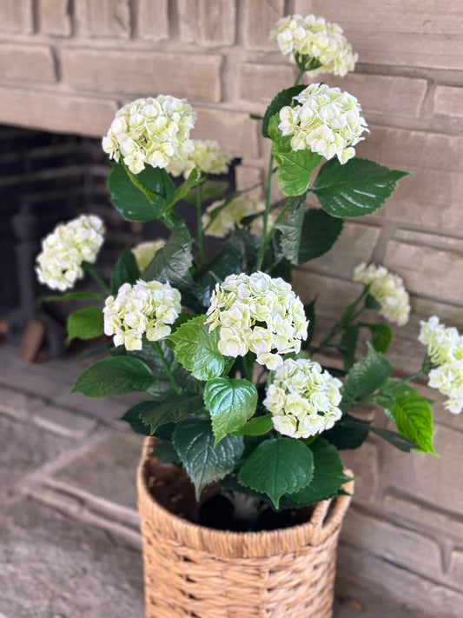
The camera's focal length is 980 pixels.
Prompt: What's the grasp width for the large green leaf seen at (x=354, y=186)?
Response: roughly 0.08 m

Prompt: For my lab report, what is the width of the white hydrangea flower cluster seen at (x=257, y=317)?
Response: roughly 0.13 m

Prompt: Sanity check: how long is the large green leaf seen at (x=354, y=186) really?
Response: roughly 0.14 m

